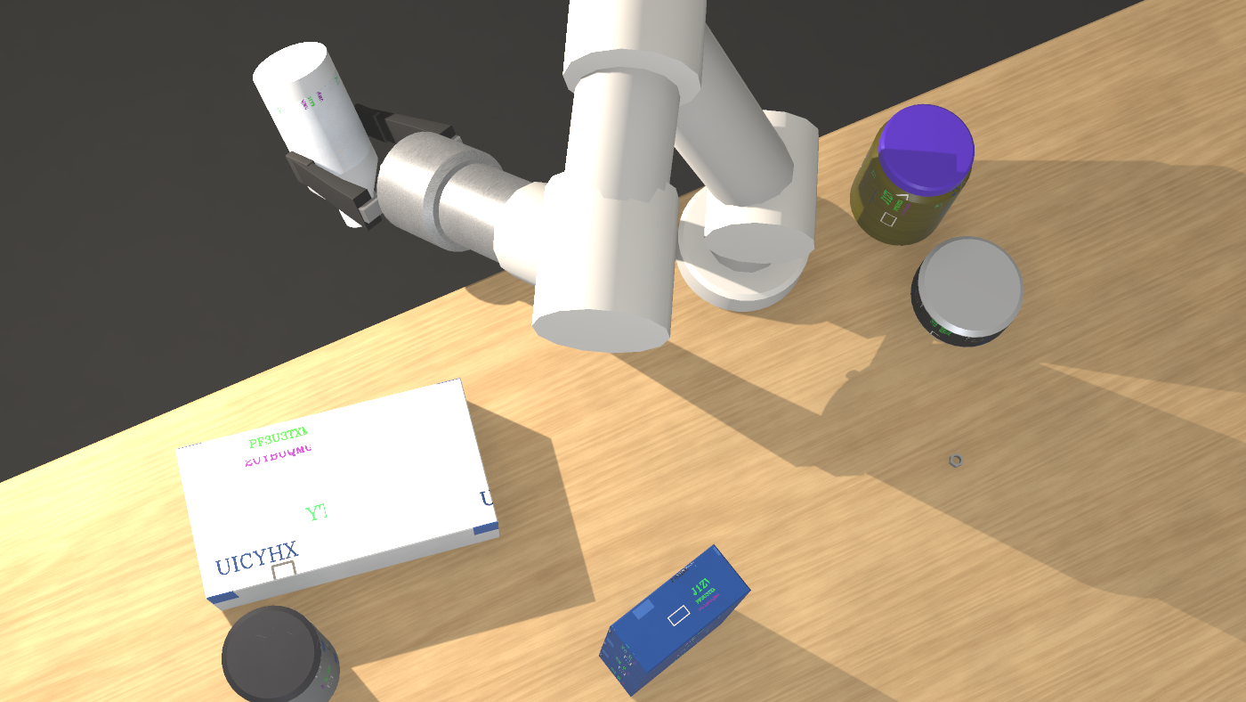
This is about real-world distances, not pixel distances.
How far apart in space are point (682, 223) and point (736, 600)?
13.71 inches

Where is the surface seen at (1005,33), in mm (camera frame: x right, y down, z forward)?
(494, -410, 2073)

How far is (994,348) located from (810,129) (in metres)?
0.260

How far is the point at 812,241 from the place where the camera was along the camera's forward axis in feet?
3.787

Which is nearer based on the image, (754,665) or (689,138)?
(689,138)

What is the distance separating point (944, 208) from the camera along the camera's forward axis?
1248 millimetres

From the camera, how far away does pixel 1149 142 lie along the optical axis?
4.442ft

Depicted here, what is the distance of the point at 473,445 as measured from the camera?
1.181 metres

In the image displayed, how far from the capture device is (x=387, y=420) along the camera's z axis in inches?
46.58

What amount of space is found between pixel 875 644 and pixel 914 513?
107mm

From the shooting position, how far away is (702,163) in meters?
1.071

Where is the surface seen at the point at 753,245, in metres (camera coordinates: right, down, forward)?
(0.095, -0.077, 1.169)

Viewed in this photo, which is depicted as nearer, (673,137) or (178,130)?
(673,137)

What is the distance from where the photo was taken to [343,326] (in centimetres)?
190.6

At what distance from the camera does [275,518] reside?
115.7 cm

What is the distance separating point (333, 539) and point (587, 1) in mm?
451

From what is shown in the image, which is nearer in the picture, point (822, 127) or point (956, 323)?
point (956, 323)

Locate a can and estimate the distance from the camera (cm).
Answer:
[279,657], 106.9 cm
